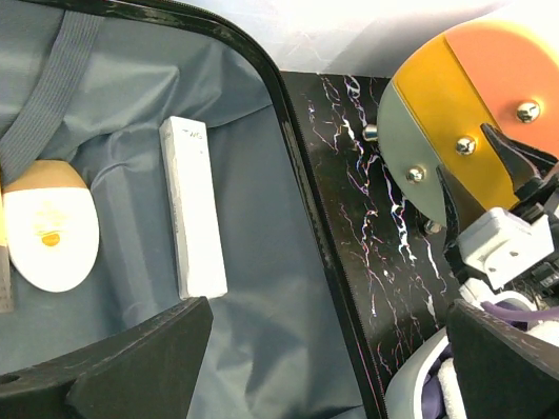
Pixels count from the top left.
If this photo were rotated a full 360 degrees, would the beige tube @ <3, 301> end up to the right or left of the small metal knob @ <530, 110>? Left.
In a mirrored copy of this image, which would be further left, the small metal knob @ <530, 110> or the beige tube @ <3, 301>? The small metal knob.
